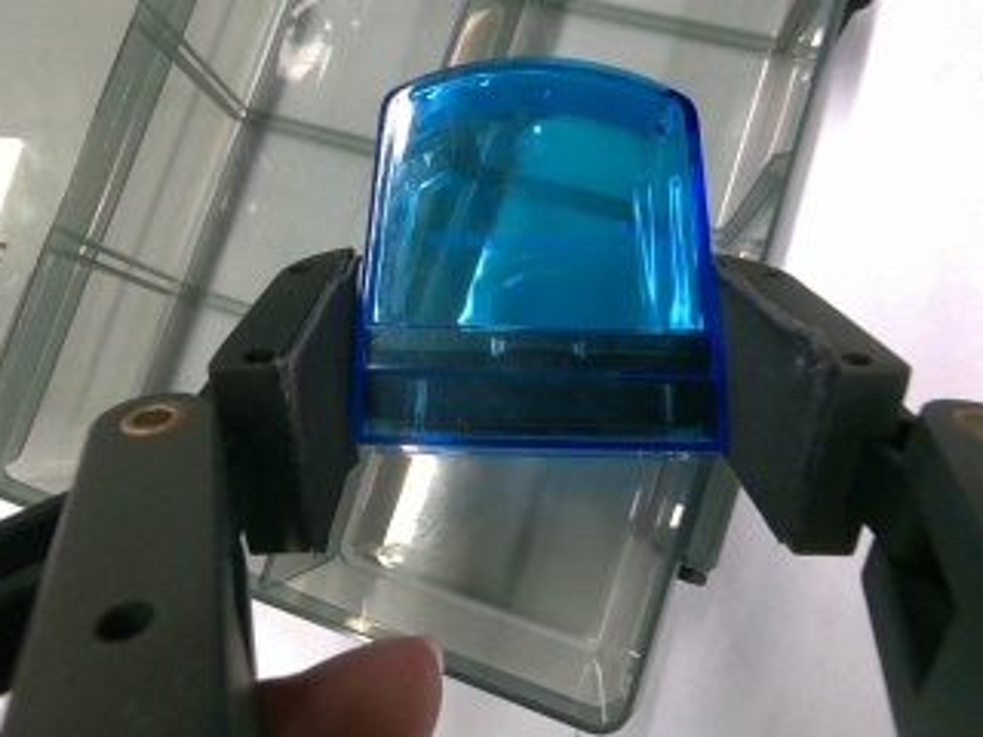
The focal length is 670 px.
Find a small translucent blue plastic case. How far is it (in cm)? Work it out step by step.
Location: (588, 253)
Edges: (539, 59), (539, 446)
Span in pixels = 446 - 59 = 387 px
Actual span ~ 6.0 cm
Distance = focal length * actual span / span in pixels = 670 * 6.0 / 387 = 10.4 cm
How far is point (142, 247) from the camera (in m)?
0.169
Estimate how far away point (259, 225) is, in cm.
16.6
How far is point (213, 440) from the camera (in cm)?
7.1
